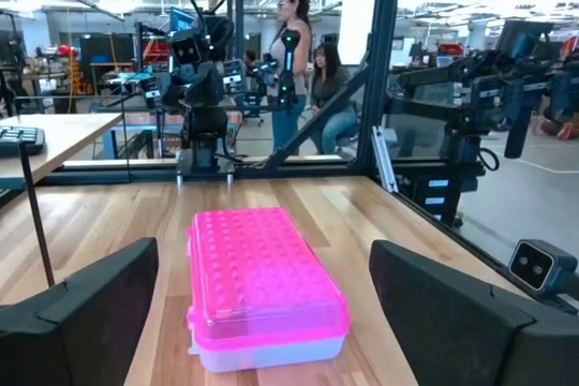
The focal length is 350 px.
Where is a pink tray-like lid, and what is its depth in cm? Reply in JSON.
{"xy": [267, 296], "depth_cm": 28.0}
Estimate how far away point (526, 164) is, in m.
3.434
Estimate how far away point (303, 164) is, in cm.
79.3
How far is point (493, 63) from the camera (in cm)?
68.3
